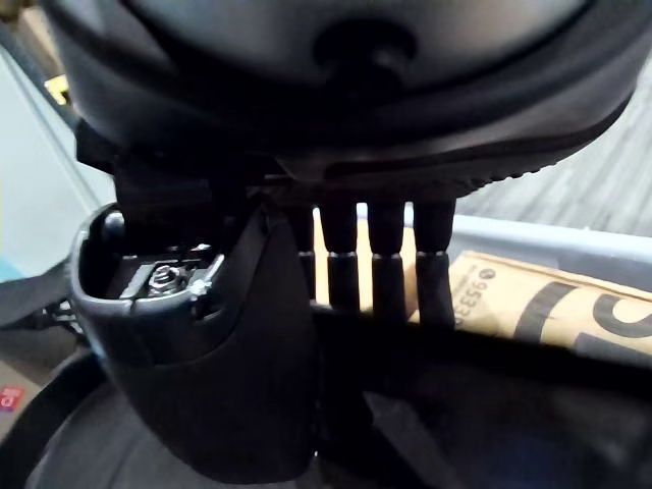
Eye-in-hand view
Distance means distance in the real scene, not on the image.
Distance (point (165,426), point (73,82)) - 7.0 centimetres
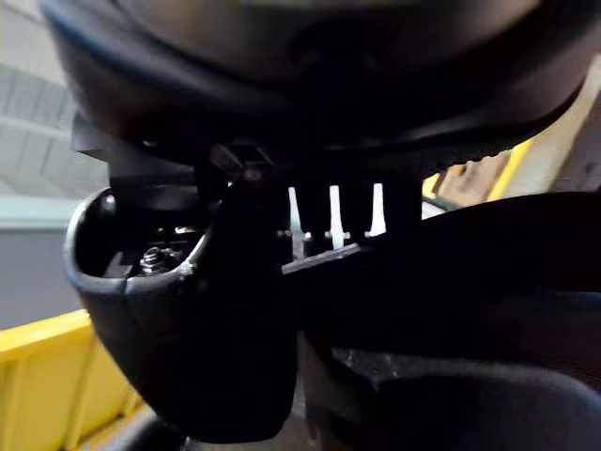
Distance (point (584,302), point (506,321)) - 2.4 centimetres
